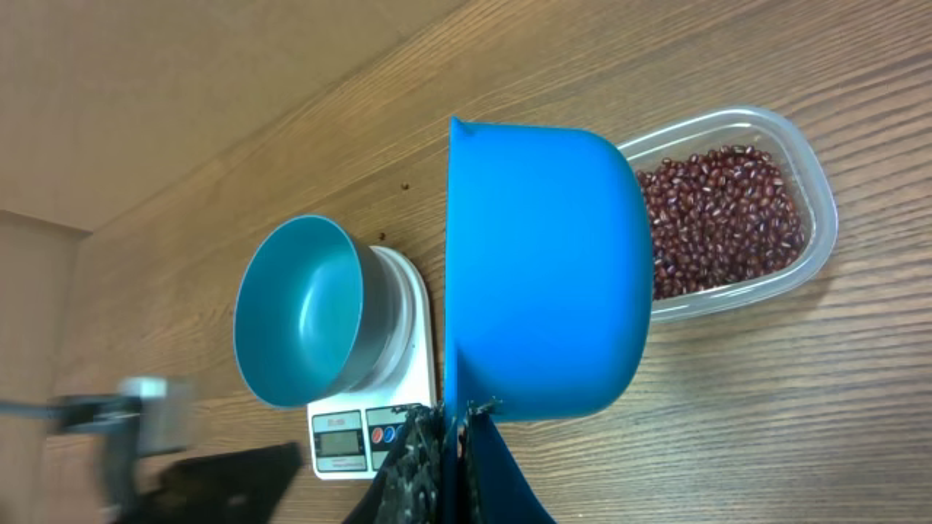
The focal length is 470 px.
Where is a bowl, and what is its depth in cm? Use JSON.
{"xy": [743, 124], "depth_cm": 28.1}
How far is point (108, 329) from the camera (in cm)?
80.1
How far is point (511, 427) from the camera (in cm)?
38.5
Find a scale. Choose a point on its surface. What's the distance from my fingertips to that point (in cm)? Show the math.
Where the fingertips would meet: at (460, 433), depth ≈ 9.5 cm
Scale: at (357, 417), depth ≈ 44.4 cm
Forward = object depth - fingertip depth = 44.4 - 9.5 = 34.9 cm
Right of the fingertips ≈ -9.8 cm
Down from the fingertips ≈ 11.3 cm
Straight-line distance = sqrt(forward^2 + right^2 + down^2) = sqrt(34.9^2 + (-9.8)^2 + 11.3^2) = 38.0 cm
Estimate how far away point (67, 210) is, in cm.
83.5
